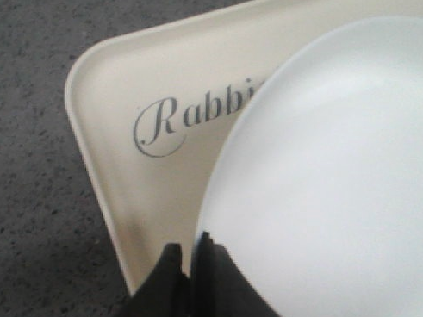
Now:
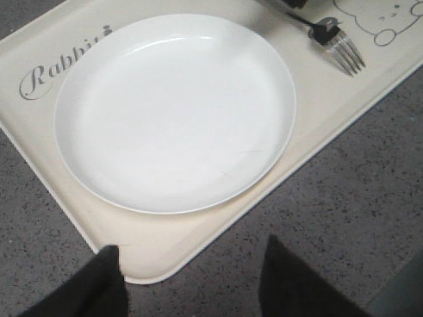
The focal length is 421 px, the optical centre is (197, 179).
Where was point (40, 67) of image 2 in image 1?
[173, 101]
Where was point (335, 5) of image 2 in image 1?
out of view
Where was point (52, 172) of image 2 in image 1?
hidden
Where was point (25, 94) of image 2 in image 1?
[141, 141]
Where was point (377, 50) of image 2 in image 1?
out of view
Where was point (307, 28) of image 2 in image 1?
out of view
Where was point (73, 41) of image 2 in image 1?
[230, 76]
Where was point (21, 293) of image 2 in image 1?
out of view
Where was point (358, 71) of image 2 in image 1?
out of view
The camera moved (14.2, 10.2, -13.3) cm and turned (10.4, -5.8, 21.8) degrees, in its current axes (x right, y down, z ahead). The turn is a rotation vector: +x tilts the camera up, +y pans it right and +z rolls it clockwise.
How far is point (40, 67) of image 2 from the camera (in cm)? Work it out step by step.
In image 1: (173, 101)
Lens distortion: small
Without the rotation = (173, 101) rotated by (-10.4, 5.8, -21.8) degrees = (202, 183)
Disparity in x = 202 - 40 = 162 px
Pixels from centre = 202 - 197 = 5 px
Depth = (focal length · move right - pixels from centre · move ahead) / disparity = (421 · 14.2 - 5 · (-13.3)) / 162 = (5978.2 - (-66.5)) / 162 = 6044.7 / 162 = 37.3 cm
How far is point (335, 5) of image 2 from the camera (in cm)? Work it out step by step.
In image 1: out of view, so can't triangulate
Depth by eye ≈ 38.0 cm
